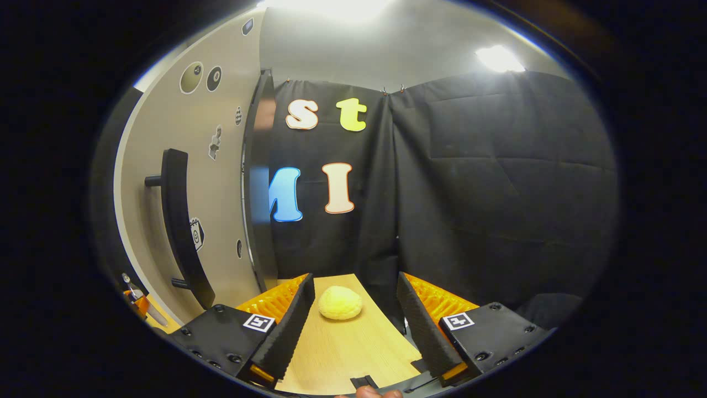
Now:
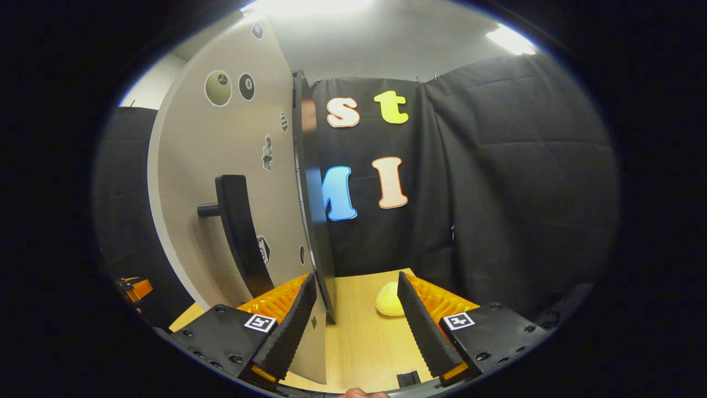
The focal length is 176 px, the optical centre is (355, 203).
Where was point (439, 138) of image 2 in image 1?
[392, 149]
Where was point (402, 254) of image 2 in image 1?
[346, 260]
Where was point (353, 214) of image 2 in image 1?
[299, 217]
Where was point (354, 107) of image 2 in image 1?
[315, 111]
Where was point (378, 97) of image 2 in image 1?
[341, 103]
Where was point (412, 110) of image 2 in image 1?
[371, 119]
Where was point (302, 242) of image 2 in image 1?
[240, 237]
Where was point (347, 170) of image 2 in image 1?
[296, 172]
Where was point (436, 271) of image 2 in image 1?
[381, 278]
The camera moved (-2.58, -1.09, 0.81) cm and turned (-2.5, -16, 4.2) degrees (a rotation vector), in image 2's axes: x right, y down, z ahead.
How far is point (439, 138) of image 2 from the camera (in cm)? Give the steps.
Match in image 1: (392, 149)
Lens distortion: too large to triangulate
Estimated depth ≈ 85.2 cm
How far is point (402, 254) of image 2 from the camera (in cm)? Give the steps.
Match in image 1: (346, 260)
Lens distortion: too large to triangulate
Estimated depth ≈ 96.5 cm
